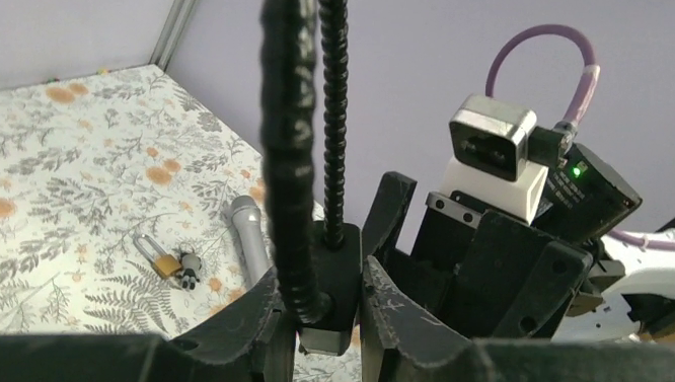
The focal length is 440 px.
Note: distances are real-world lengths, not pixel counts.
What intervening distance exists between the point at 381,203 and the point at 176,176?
527mm

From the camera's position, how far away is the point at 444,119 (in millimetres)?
789

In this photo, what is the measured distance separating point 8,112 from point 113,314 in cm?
34.6

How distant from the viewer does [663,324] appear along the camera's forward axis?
0.487 metres

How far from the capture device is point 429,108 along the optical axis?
79.2 cm

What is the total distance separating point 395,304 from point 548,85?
2.378ft

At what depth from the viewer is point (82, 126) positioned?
2.206 ft

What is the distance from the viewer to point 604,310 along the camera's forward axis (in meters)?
0.517

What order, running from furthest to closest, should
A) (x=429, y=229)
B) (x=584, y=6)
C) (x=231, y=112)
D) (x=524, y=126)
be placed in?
(x=231, y=112), (x=584, y=6), (x=429, y=229), (x=524, y=126)

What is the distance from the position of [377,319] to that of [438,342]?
18 millimetres

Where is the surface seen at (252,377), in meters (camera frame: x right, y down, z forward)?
(-0.013, 0.029, 0.067)

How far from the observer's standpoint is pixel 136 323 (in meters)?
0.501

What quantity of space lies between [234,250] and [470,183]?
0.479 metres

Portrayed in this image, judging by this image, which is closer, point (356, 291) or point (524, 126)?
point (356, 291)

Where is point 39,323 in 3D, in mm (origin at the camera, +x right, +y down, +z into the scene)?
(-311, 138, 441)

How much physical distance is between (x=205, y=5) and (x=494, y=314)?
2.729 feet

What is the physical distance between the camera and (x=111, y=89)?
2.546 ft

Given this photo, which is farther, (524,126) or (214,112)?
(214,112)

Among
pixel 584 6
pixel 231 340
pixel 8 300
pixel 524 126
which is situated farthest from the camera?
pixel 584 6

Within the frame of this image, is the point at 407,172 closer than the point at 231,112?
Yes

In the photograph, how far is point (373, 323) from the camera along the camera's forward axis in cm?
9.6

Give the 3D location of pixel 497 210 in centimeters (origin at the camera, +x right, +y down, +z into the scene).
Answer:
(9.8, 1.2, 26.7)

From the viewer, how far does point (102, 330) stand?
47.3 centimetres
